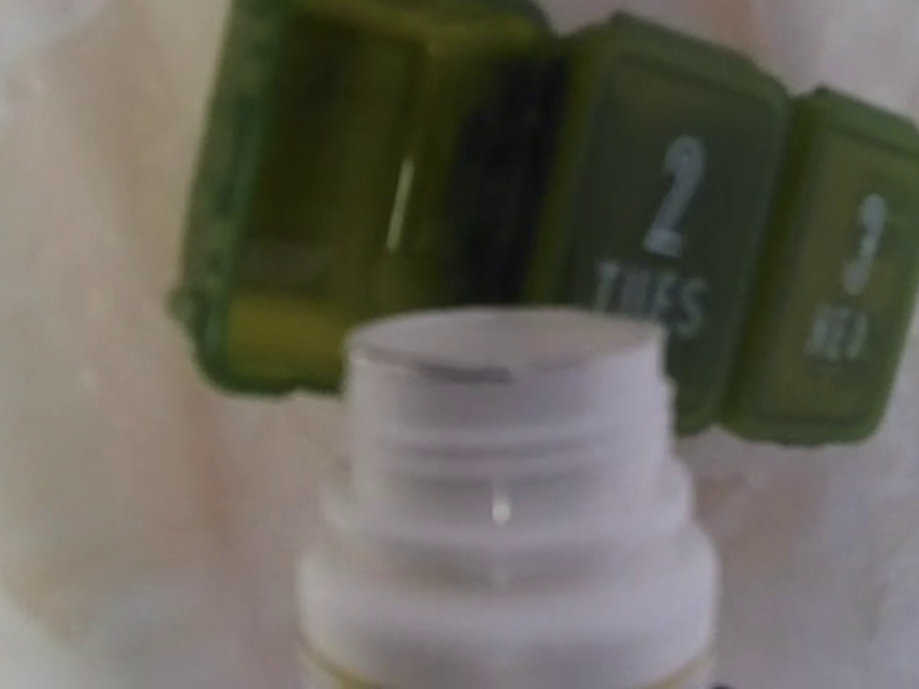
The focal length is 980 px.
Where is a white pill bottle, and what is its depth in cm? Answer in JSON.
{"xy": [511, 544], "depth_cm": 6.1}
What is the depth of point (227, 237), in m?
0.08
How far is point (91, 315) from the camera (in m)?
0.10
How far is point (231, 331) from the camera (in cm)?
8.3
